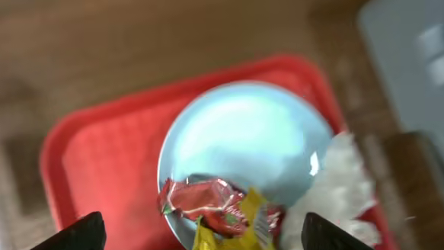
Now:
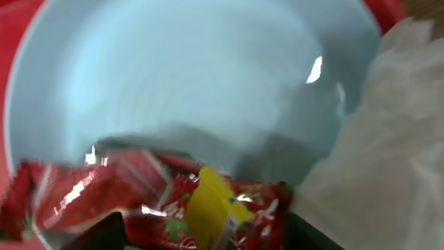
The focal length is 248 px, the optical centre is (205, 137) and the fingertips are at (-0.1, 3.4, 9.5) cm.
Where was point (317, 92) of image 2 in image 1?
[300, 162]
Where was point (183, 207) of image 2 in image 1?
[236, 208]
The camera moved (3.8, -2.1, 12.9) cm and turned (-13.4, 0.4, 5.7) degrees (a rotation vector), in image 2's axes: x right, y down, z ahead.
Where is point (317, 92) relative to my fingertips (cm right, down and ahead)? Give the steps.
Same point in image 1: (300, 162)
Lens distortion: small
Without the rotation = (300, 162) rotated by (13.4, -0.4, -5.7) degrees = (298, 94)
Disparity in x = 298 - 317 = -19 px
Pixels from centre = 298 - 205 = 93 px
Depth = (focal length · move right - pixels from centre · move ahead) / disparity = (248 · 3.8 - 93 · 12.9) / (-19) = (942.4 - 1199.7) / (-19) = -257.3 / (-19) = 13.5 cm
Right of the camera = (x - centre x) · depth / focal length = (317 - 205) · 13.5 / 248 = 6.1 cm
Down from the camera = (y - centre y) · depth / focal length = (92 - 137) · 13.5 / 248 = -2.4 cm
Offset = (right, down, depth) - fingertips = (6.1, -2.4, 13.5) - (-0.1, 3.4, 9.5) = (6.2, -5.8, 4.0) cm
Is that point where the fingertips would close? no
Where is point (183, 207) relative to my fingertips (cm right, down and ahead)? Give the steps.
Same point in image 1: (236, 208)
Lens distortion: small
Without the rotation = (236, 208) rotated by (13.4, -0.4, -5.7) degrees = (237, 145)
Disparity in y = 145 - 207 = -62 px
Pixels from centre = 145 - 137 = 8 px
Depth = (focal length · move down - pixels from centre · move ahead) / disparity = (248 · (-2.1) - 8 · 12.9) / (-62) = (-520.8 - 103.2) / (-62) = -624 / (-62) = 10.1 cm
Right of the camera = (x - centre x) · depth / focal length = (183 - 205) · 10.1 / 248 = -0.9 cm
Down from the camera = (y - centre y) · depth / focal length = (207 - 137) · 10.1 / 248 = 2.9 cm
Offset = (right, down, depth) - fingertips = (-0.9, 2.9, 10.1) - (-0.1, 3.4, 9.5) = (-0.8, -0.5, 0.6) cm
Is that point where the fingertips would close? maybe
